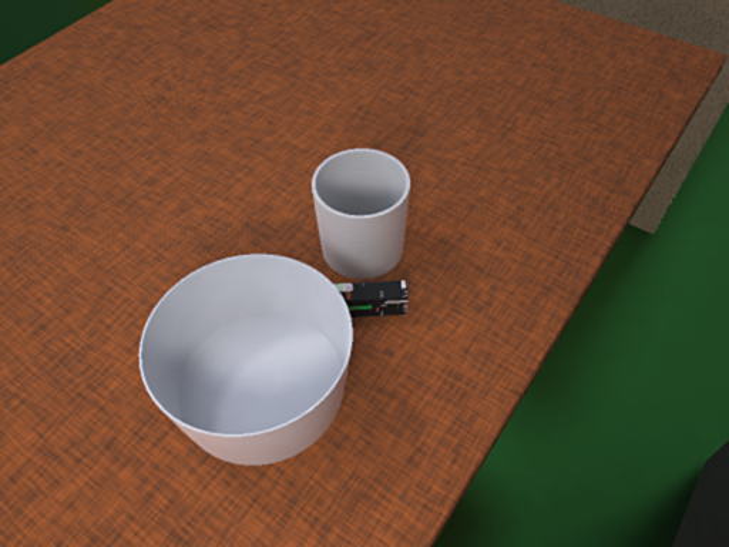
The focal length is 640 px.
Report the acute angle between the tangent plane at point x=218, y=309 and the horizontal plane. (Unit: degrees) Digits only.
83
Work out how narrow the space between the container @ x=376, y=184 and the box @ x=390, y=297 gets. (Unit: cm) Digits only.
2.4
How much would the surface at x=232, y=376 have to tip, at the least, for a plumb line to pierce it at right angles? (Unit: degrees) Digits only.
0
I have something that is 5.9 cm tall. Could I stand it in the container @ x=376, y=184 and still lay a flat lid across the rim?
Yes.
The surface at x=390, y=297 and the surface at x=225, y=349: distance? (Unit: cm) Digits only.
15.8
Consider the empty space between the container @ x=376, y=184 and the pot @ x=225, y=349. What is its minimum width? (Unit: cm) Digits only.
5.4
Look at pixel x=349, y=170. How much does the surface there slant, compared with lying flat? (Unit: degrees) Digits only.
88
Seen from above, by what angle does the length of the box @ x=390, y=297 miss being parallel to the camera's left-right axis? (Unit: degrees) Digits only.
3
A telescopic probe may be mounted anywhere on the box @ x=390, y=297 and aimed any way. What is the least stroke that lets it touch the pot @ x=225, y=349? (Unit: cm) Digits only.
1.7
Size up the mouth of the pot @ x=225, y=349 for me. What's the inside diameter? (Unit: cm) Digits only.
16.2
